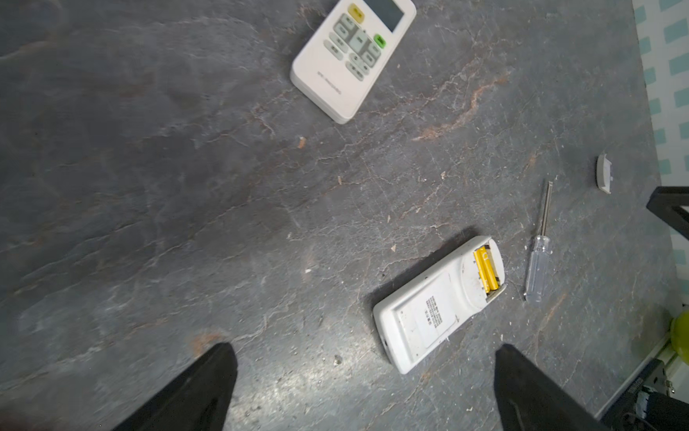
Relative to the camera, point 490,44 sits at a depth of 295mm.
Measured point to point, point 615,279 and point 148,108 are 600mm apart.
The distance between the lens and point 615,279 is 379mm.
The depth of point 247,214 is 184mm.
The z-distance from the camera to point 137,20 is 167mm.
Relative to the camera, point 195,14 sits at a depth of 179mm.
In this image, the depth of point 148,108 is roughly 166mm.
